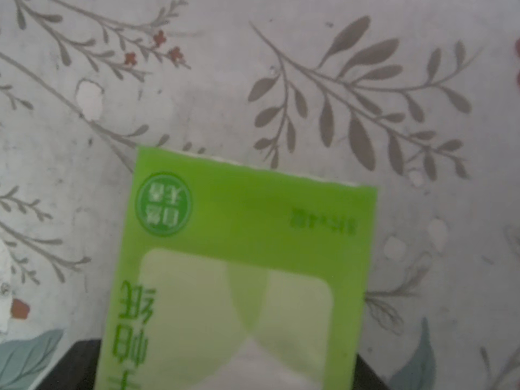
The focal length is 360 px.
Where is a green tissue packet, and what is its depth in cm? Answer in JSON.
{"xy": [226, 375], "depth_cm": 7.5}
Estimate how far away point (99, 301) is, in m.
0.11
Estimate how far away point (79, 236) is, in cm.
10.7
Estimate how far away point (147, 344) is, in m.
0.08
